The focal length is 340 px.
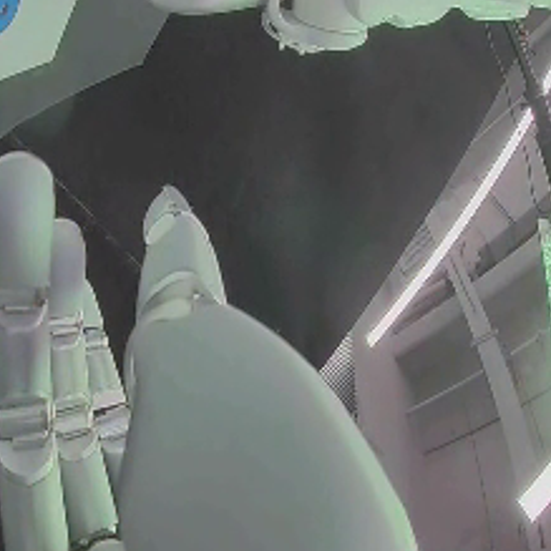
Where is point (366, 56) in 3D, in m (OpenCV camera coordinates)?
(0.294, -0.526, 0.977)

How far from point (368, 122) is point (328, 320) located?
57.6cm

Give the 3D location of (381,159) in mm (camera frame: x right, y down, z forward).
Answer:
(353, -303, 1107)

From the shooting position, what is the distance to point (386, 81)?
1.020 meters

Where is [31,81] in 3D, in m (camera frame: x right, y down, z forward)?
(-0.268, -0.195, 0.307)

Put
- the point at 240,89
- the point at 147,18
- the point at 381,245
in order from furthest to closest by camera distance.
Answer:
the point at 381,245
the point at 240,89
the point at 147,18

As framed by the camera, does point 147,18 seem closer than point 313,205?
Yes

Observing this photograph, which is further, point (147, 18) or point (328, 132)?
point (328, 132)

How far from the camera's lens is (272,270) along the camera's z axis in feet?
3.801

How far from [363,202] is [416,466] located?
6.060 ft

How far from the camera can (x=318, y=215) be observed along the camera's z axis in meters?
1.123

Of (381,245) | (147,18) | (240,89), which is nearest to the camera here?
(147,18)

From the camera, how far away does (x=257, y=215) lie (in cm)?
107.6

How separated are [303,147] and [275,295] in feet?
1.353

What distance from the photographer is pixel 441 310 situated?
2.972m

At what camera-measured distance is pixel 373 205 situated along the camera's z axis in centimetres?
115.7

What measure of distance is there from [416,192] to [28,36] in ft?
3.895

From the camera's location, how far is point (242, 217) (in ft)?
3.485

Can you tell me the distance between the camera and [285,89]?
0.955 meters

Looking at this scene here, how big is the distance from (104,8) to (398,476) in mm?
2263

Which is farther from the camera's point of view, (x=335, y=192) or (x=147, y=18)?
(x=335, y=192)

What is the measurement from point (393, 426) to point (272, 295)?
1.513 meters

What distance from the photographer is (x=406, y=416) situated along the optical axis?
2.521 metres
